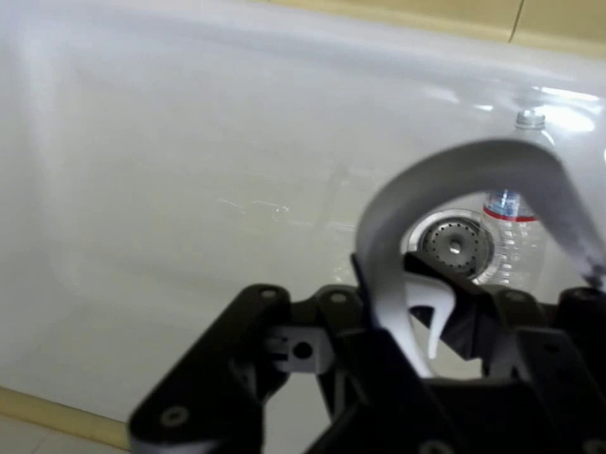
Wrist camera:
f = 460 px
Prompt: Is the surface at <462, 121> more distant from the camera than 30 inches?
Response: no

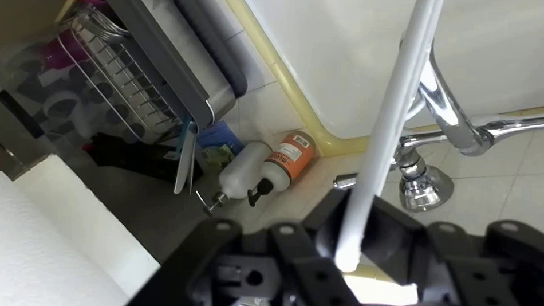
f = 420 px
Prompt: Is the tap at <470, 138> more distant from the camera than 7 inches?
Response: yes

